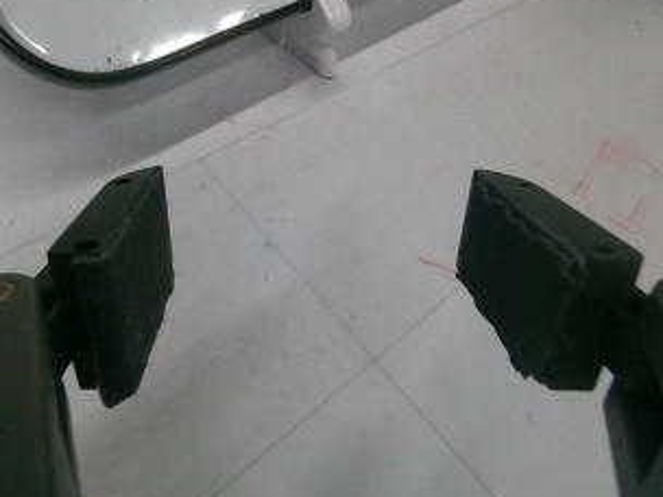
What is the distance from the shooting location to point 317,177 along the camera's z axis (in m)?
0.18

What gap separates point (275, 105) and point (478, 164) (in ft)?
0.28

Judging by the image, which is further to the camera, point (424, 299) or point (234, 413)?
point (424, 299)

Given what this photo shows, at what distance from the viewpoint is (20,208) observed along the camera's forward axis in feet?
0.47

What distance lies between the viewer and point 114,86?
14.3cm

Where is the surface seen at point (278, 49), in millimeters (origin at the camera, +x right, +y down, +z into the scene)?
(-24, -89, 210)

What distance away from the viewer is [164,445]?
0.390ft

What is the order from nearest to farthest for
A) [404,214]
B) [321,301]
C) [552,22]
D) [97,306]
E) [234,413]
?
[97,306], [234,413], [321,301], [404,214], [552,22]

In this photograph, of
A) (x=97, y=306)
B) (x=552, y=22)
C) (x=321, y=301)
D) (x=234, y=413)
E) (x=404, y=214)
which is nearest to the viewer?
(x=97, y=306)

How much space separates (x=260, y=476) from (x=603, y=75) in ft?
0.80

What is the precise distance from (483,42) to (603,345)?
0.20 meters

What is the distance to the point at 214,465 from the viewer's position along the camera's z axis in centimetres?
11.9

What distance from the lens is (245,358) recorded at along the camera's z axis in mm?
135

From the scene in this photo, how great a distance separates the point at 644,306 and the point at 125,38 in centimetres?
14.9

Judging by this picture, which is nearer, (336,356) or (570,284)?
(570,284)

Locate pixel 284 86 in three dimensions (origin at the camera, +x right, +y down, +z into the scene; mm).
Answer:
(-20, -69, 198)

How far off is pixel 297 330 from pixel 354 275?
0.03 meters

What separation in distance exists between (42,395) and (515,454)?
127 millimetres

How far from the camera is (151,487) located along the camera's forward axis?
0.373 ft

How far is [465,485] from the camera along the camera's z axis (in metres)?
0.13

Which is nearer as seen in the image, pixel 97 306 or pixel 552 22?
pixel 97 306

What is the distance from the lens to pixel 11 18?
0.12m

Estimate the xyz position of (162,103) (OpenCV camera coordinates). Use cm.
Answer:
(-6.7, -5.7, 18.0)
